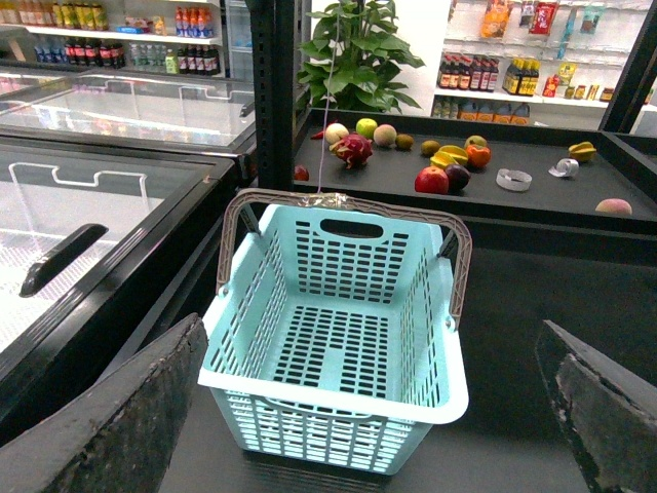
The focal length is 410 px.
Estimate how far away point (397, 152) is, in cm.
152.5
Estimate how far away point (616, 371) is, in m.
0.078
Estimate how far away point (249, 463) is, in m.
0.516
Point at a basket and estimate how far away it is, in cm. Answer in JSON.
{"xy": [334, 359], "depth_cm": 67.3}
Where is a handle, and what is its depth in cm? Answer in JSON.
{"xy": [72, 247], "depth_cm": 63.5}
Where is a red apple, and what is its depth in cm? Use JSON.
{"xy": [432, 180], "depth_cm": 117.5}
